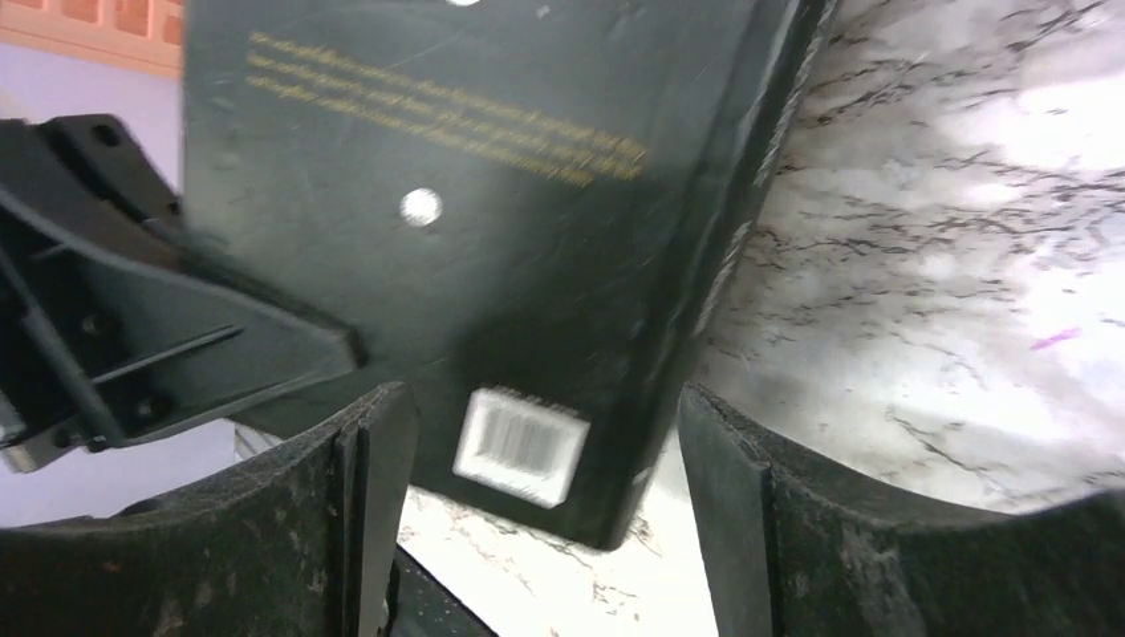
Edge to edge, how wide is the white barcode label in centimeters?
Approximately 3.6 centimeters.
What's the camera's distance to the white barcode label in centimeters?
17.5 centimeters, roughly.
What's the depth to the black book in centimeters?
14.9 centimeters, roughly.
